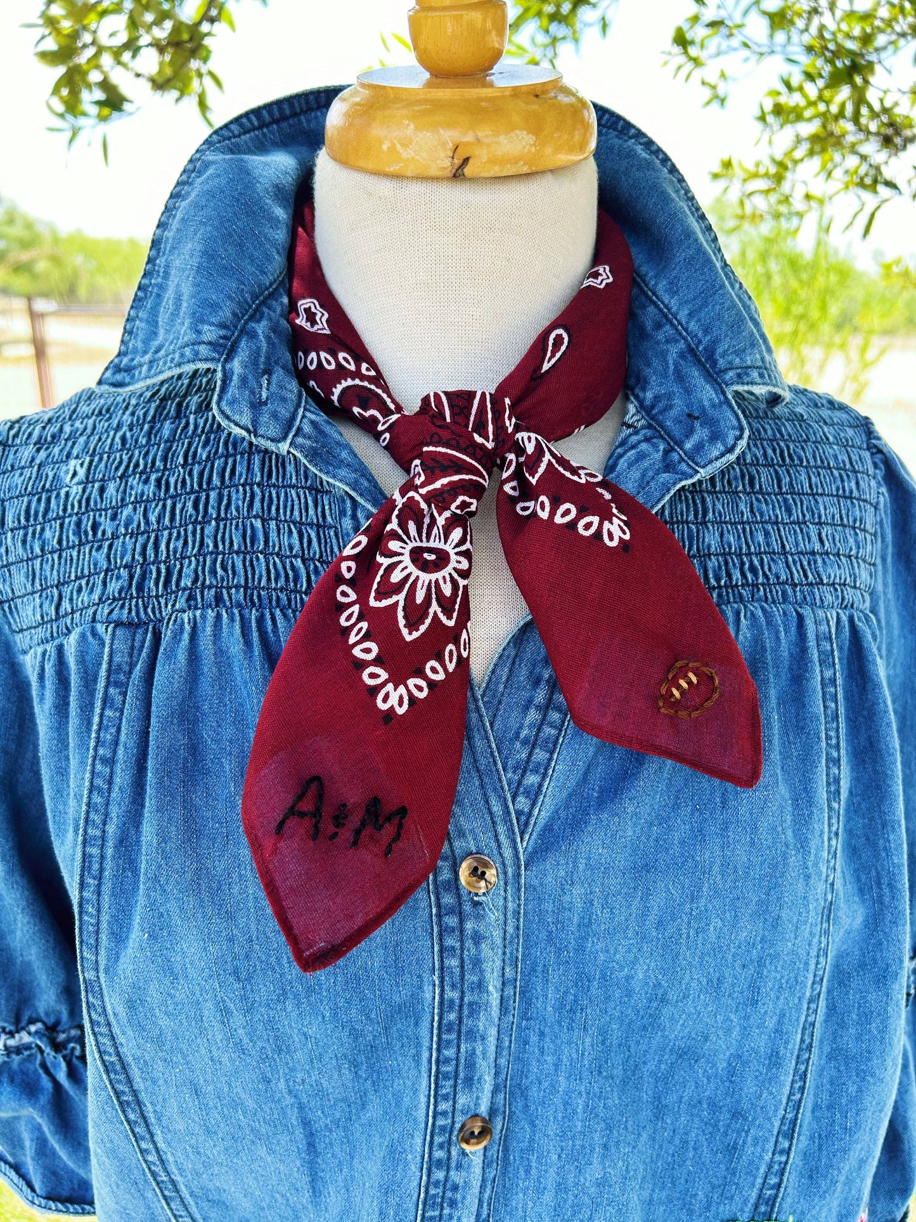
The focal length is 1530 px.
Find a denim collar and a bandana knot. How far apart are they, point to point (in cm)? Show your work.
Denim collar: at (251, 333), depth ≈ 61.1 cm
Bandana knot: at (413, 615), depth ≈ 54.6 cm
Offset in the image plane ≈ 13.1 cm
Depth offset = 61.1 − 54.6 = 6.5 cm
Total distance = √(offset in the image plane² + depth offset²) = √(13.1² + 6.5²) = 14.6 cm
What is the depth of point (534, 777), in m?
0.590
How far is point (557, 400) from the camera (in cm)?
59.7
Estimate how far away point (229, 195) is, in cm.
63.0
